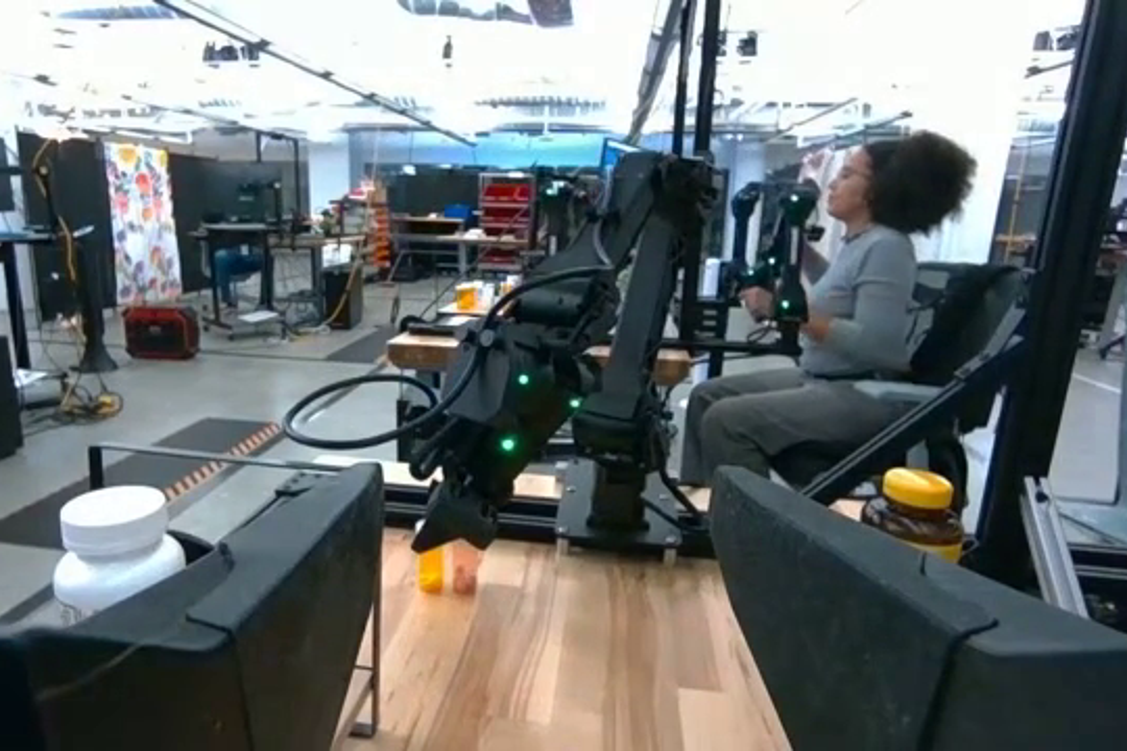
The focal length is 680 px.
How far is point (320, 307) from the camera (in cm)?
574.8
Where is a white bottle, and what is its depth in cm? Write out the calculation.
Pixel: (126, 553)
Edge pixels: (56, 566), (165, 530)
Apparent size = √((165 - 56)² + (566 - 530)²) = 115 px
Actual size ≈ 5.8 cm
Depth = focal length × actual size / apparent size = 680 × 5.8 / 115 = 34.3 cm
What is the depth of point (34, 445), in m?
3.29
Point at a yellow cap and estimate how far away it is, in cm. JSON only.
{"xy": [919, 489], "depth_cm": 52.3}
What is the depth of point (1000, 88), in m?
3.70
